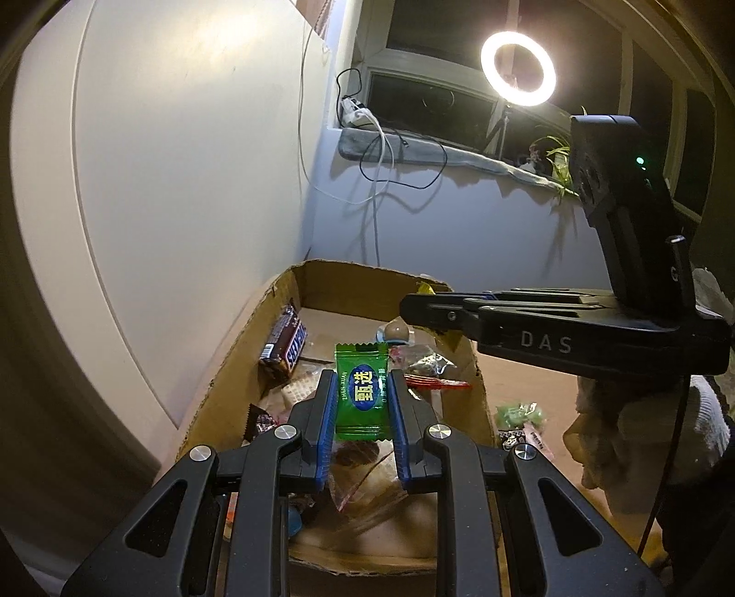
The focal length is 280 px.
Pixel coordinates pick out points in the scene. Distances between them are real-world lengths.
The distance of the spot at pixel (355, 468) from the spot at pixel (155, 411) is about 146mm.
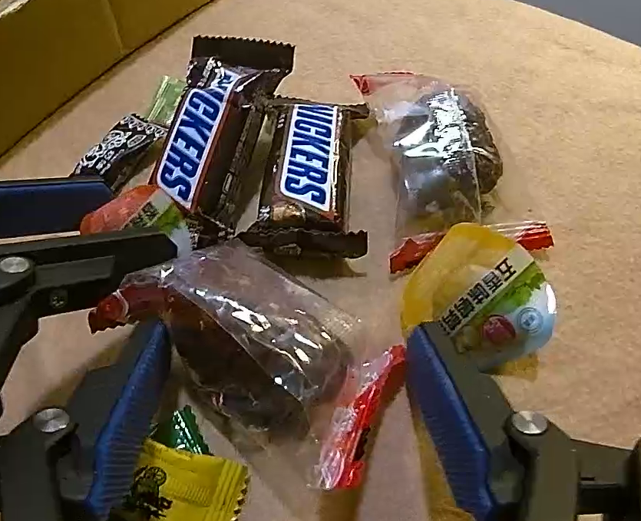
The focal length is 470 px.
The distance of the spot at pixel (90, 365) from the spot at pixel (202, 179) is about 70mm.
